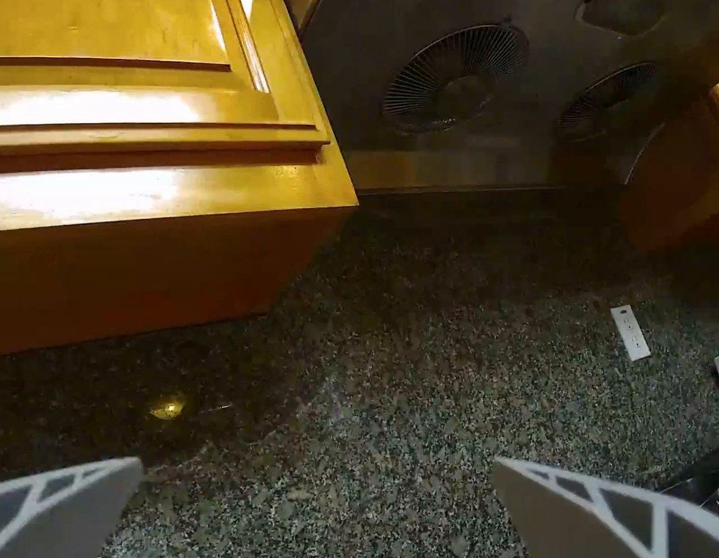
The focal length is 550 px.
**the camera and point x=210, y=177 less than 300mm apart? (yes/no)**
no

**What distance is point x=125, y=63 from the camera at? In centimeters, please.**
43.8cm

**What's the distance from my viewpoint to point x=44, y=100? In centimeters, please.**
39.0cm

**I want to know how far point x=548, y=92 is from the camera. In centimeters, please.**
86.0cm

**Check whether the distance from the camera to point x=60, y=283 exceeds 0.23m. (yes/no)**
yes

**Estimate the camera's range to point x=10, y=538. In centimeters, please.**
6.9cm

